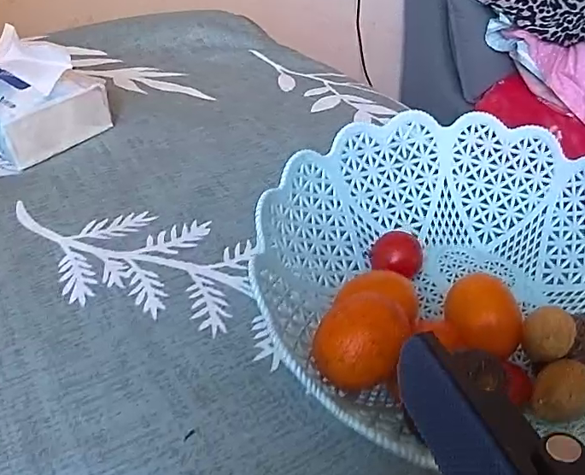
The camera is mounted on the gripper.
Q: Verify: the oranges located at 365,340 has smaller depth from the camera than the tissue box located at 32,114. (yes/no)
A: Yes
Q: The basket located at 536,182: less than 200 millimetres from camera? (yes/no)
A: No
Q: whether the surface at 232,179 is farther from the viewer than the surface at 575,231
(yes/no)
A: Yes
